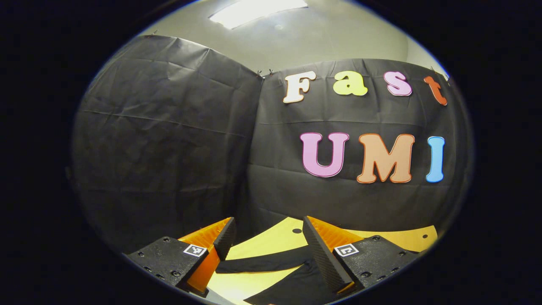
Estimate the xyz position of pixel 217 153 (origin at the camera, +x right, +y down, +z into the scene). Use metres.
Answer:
(-0.340, 0.001, 0.814)

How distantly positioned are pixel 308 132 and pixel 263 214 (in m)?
0.80

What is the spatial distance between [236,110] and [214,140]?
320 millimetres

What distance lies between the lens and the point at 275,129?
1036 mm

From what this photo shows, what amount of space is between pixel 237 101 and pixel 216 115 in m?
0.25

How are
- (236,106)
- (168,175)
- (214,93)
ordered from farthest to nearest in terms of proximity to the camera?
(236,106)
(214,93)
(168,175)

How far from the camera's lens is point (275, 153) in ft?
3.30

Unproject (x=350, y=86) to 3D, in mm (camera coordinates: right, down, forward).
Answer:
(542, -522, 683)

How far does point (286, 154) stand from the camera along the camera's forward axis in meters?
0.95

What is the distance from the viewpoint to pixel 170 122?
52.3cm

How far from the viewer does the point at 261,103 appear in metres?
1.16

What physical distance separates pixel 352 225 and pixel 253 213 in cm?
80.0

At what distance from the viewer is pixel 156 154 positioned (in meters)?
0.47

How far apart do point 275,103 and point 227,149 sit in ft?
1.93

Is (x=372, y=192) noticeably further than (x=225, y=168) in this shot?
No

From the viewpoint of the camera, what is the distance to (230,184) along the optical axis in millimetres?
924

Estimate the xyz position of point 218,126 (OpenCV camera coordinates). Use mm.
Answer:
(-337, -198, 808)

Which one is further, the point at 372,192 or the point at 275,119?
the point at 275,119

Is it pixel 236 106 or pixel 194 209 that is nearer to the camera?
pixel 194 209

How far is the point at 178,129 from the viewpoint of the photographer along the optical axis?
57.4cm

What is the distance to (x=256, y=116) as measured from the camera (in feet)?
3.81

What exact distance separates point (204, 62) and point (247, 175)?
105.9 centimetres

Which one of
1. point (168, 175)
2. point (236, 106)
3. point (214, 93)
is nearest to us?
point (168, 175)
